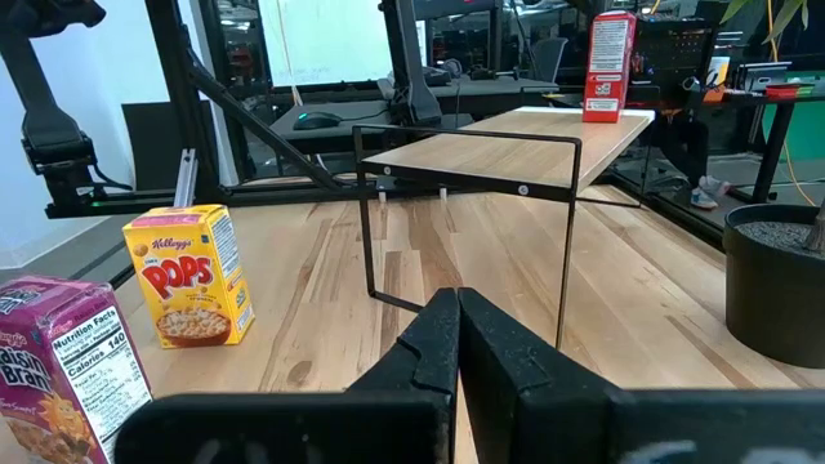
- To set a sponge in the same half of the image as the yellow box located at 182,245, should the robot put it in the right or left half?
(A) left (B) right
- (A)
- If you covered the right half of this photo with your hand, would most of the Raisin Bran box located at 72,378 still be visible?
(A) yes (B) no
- (A)
